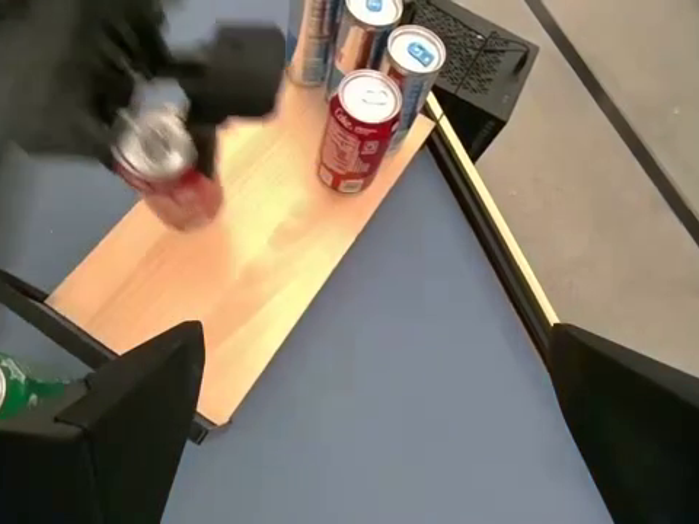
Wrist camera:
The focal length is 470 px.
Looking through the camera, the point at x=144, y=402 is about 0.08 m away.
The z-distance from the camera to the point at x=657, y=476 is 0.08 m.
The segment joining the point at x=326, y=363 and the point at x=441, y=270 has a length of 0.17 m.
The estimated depth of the point at x=326, y=363 from the camera is 0.47 m.
Between the point at x=441, y=270 and the point at x=421, y=45, the more distant from the lens is the point at x=441, y=270.
